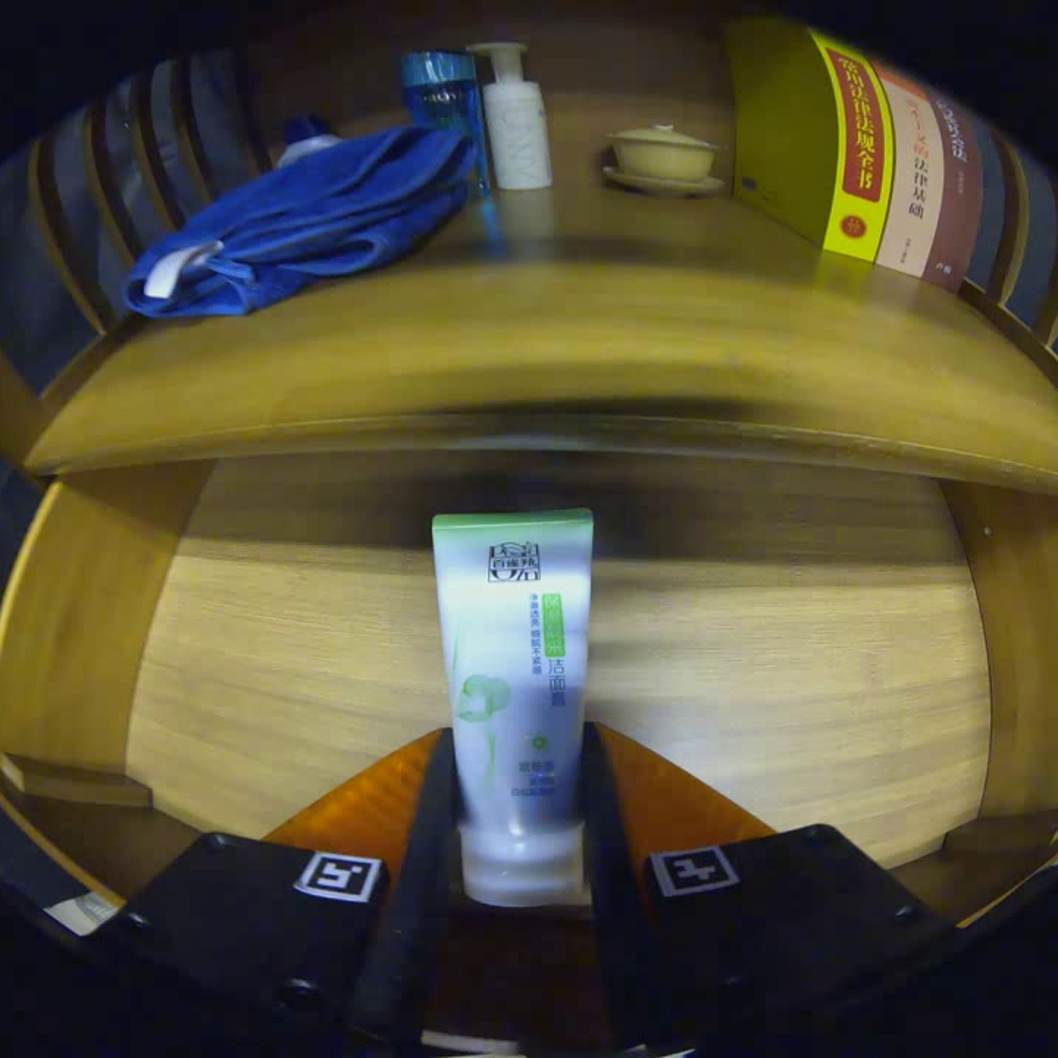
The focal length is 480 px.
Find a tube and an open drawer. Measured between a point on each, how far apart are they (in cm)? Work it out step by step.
Tube: at (515, 692), depth ≈ 11.3 cm
Open drawer: at (271, 678), depth ≈ 22.3 cm
Gap in the image plane ≈ 13.6 cm
Depth gap = 22.3 − 11.3 = 11.0 cm
Straight-line distance = √(gap in the image plane² + depth gap²) = √(13.6² + 11.0²) = 17.5 cm
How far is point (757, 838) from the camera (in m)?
0.06
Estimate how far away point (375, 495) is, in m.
0.27
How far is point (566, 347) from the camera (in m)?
0.13
